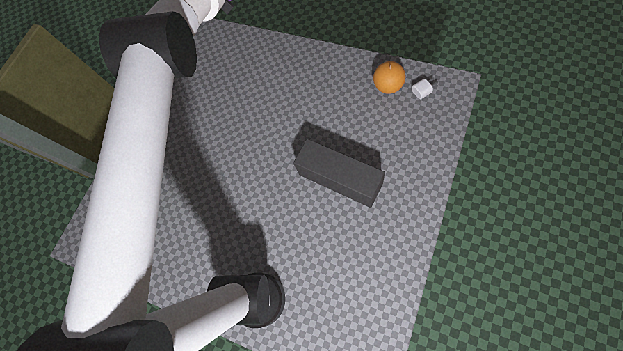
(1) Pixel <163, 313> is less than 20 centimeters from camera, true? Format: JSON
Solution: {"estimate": false}
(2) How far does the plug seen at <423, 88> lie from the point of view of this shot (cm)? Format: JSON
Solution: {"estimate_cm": 70.1}
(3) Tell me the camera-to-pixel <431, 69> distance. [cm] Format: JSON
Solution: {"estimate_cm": 73.9}
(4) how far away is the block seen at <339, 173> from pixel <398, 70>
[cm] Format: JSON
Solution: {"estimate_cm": 24.5}
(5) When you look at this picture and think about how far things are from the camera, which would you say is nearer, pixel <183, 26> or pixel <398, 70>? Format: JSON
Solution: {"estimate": "pixel <183, 26>"}
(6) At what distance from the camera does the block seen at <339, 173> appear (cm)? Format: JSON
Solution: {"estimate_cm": 61.6}
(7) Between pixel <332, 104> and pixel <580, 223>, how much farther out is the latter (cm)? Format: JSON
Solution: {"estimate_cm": 51.9}
